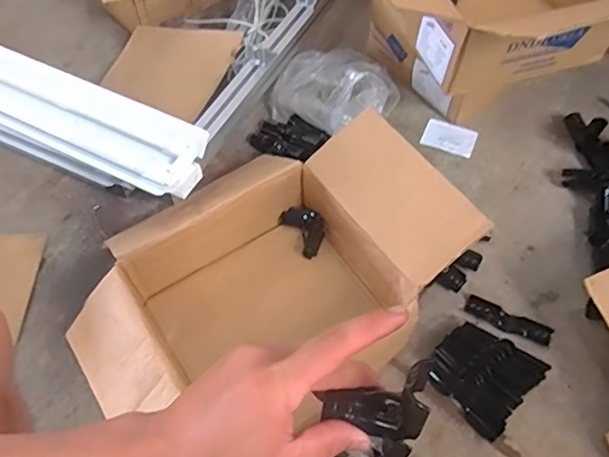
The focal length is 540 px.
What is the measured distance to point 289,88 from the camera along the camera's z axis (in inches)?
40.77

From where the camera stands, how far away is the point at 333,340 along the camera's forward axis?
31.5 cm

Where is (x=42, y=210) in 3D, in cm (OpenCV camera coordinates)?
(-46.2, -3.1, 95.7)

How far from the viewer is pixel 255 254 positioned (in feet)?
2.90

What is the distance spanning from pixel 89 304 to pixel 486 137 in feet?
2.54

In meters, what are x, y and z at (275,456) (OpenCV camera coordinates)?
(-0.017, 0.133, 0.316)

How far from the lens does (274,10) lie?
1210 millimetres

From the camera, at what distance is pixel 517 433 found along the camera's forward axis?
0.74 metres

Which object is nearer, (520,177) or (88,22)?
(520,177)

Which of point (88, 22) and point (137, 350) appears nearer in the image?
point (137, 350)

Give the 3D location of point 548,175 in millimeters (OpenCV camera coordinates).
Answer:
(450, -97, 1000)

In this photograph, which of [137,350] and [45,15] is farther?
[45,15]

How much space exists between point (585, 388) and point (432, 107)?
1.934 feet

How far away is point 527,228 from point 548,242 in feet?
0.13

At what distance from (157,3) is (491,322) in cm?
89.2

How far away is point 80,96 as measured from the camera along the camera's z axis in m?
0.87

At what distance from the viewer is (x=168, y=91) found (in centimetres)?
98.3

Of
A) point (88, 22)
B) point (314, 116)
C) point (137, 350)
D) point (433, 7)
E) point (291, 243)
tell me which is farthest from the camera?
point (88, 22)

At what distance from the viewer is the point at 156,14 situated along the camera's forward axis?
1.15 m

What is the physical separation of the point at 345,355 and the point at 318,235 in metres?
0.57

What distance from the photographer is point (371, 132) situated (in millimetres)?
790

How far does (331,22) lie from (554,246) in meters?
0.76

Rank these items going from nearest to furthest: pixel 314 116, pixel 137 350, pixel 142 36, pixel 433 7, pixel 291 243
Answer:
pixel 137 350 → pixel 433 7 → pixel 291 243 → pixel 314 116 → pixel 142 36
